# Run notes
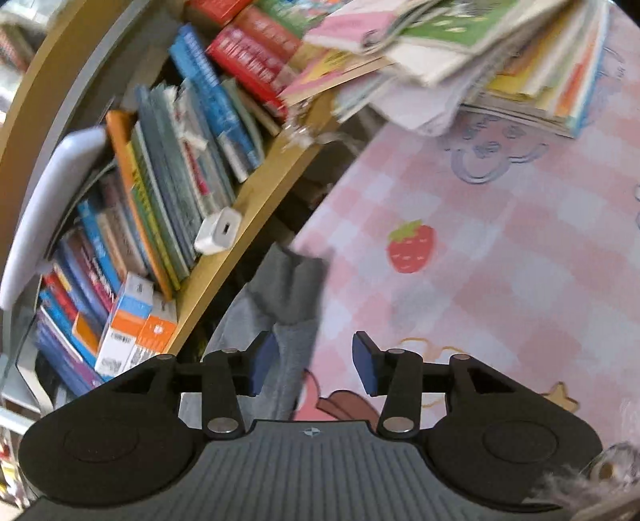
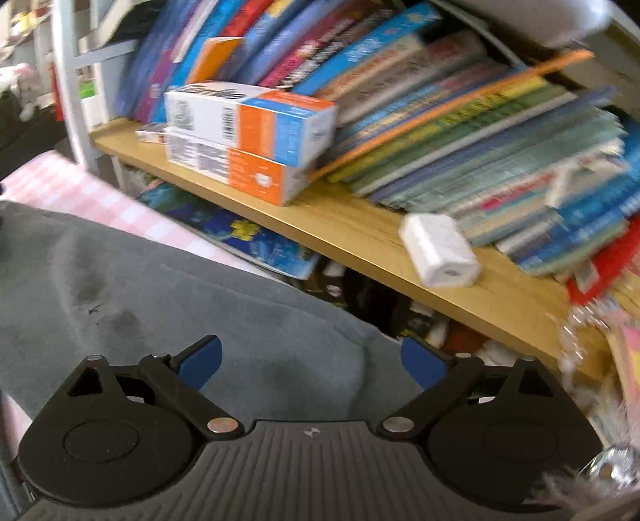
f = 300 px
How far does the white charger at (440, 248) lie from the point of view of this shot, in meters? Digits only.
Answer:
0.186
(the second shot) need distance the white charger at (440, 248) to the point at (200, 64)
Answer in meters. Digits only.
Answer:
0.257
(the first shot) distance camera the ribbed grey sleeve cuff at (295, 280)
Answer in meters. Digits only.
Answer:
0.253
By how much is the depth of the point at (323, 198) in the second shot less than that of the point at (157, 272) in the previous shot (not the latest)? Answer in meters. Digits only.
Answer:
0.080
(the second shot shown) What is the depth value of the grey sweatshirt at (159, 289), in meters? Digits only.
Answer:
0.203
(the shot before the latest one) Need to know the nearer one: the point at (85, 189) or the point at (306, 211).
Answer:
point at (85, 189)
